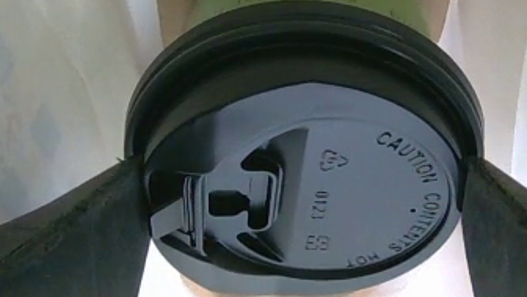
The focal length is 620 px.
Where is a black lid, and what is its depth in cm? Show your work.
Position in the image: (303, 131)
Edge pixels: (126, 148), (480, 148)
Size in the image = 480 - 126 = 354 px
Real size ~ 8.2 cm
Depth = focal length * real size / size in the image = 620 * 8.2 / 354 = 14.4 cm
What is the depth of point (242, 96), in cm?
12.6
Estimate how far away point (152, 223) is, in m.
0.140
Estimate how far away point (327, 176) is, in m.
0.139
